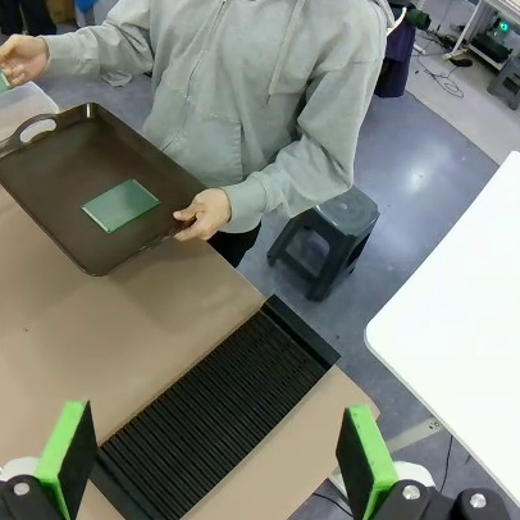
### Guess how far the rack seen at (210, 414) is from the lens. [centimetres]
approximately 77.6 centimetres

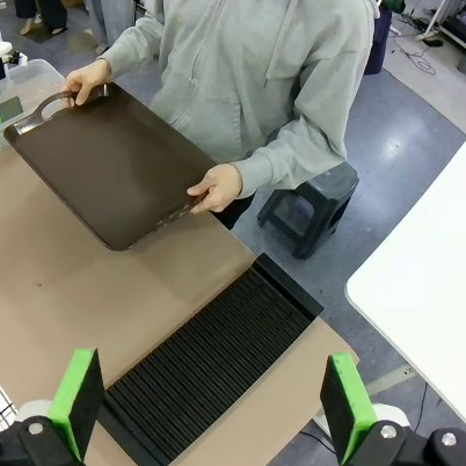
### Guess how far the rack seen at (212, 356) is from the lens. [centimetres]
approximately 78.2 centimetres

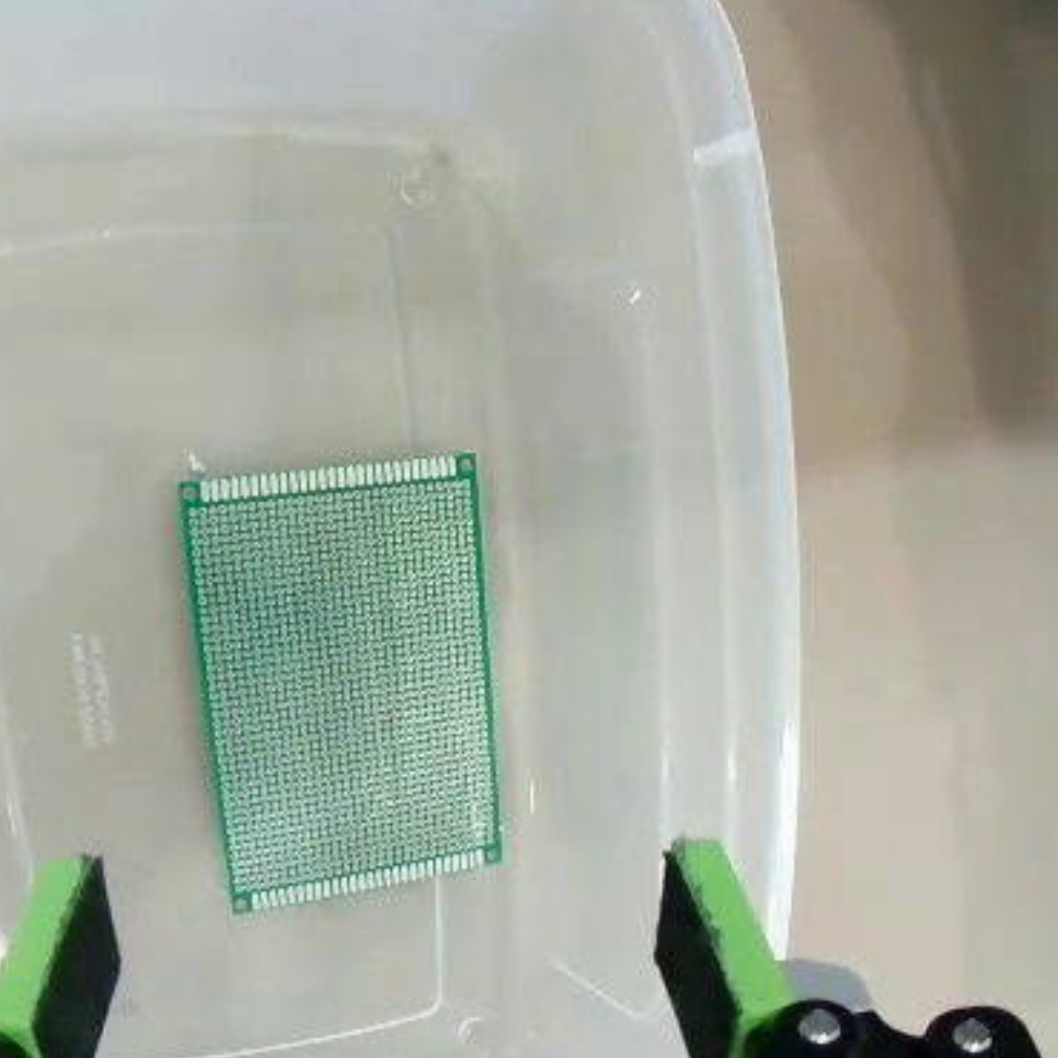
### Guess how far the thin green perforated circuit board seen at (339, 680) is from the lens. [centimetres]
approximately 27.3 centimetres

